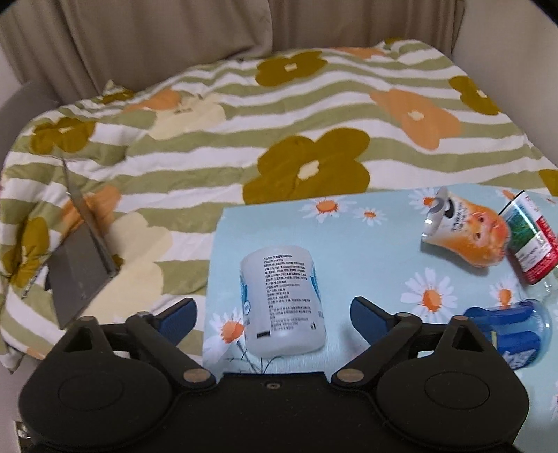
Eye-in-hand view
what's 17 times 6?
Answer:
17 times 6 is 102.
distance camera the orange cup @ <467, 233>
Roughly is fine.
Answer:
roughly 184 mm
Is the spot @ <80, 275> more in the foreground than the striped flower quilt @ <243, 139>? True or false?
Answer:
true
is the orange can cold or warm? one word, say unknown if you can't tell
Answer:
Unknown
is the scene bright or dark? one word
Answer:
Bright
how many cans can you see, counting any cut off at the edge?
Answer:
There are four cans.
